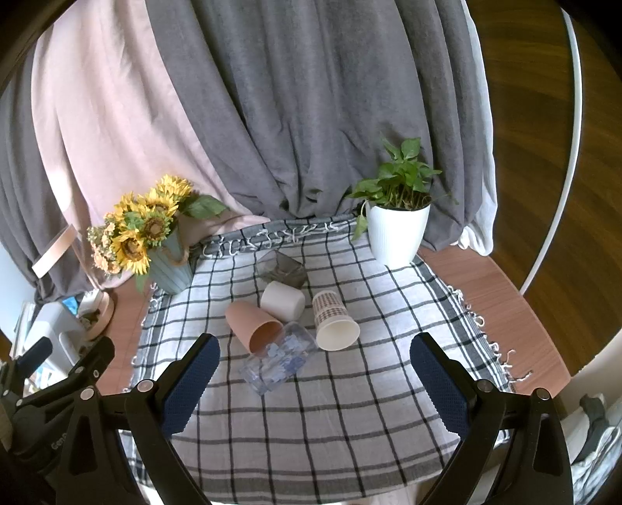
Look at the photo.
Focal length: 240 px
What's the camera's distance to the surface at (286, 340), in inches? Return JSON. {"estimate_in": 13.3}
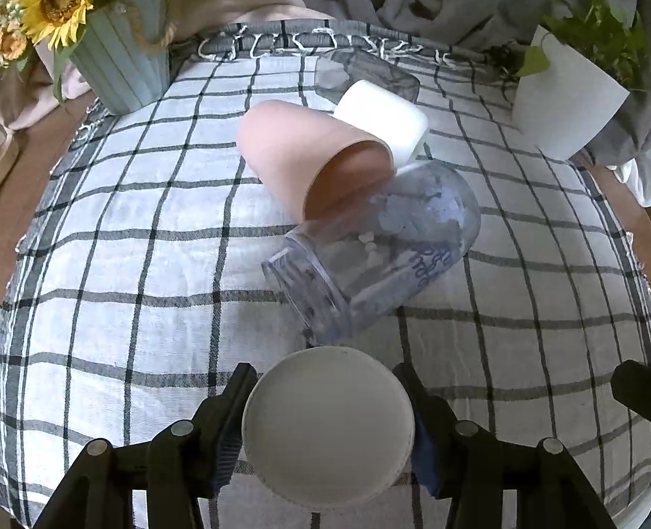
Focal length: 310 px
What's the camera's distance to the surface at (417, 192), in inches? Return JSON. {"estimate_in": 6.0}
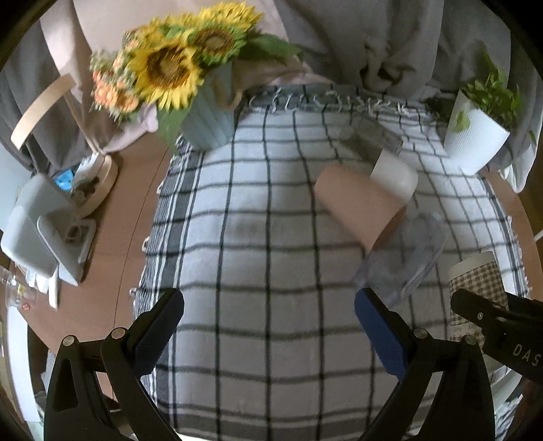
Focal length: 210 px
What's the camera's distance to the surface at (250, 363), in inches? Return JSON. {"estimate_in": 7.9}
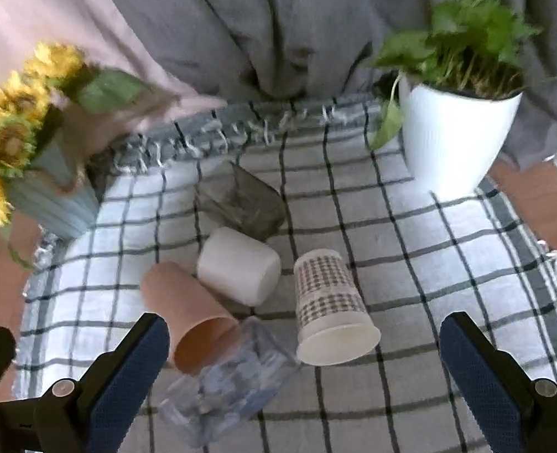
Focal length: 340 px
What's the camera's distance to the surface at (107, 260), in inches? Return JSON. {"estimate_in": 17.1}
